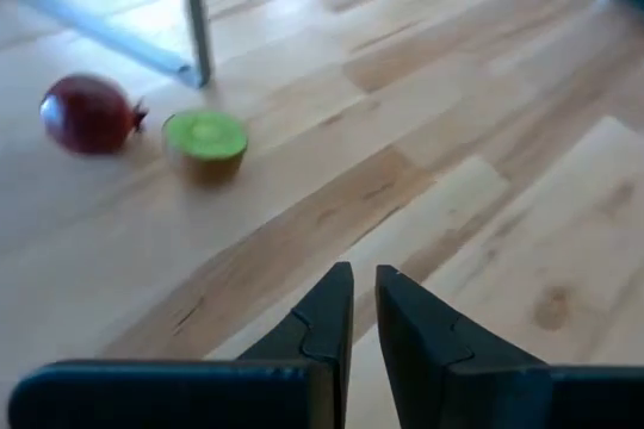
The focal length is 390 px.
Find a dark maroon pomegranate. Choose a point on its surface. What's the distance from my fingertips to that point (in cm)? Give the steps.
Where the fingertips would meet: pixel (361, 285), depth ≈ 11.0 cm
Dark maroon pomegranate: pixel (91, 118), depth ≈ 21.5 cm
Ahead = object depth − fingertip depth = 21.5 − 11.0 = 10.5 cm
Right of the fingertips ≈ -14.2 cm
Down from the fingertips ≈ -7.5 cm
Distance = √(ahead² + right² + down²) = √(10.5² + (-14.2)² + (-7.5)²) = 19.2 cm
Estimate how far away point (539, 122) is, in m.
0.32
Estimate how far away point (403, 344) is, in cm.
7.6
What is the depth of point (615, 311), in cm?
24.5
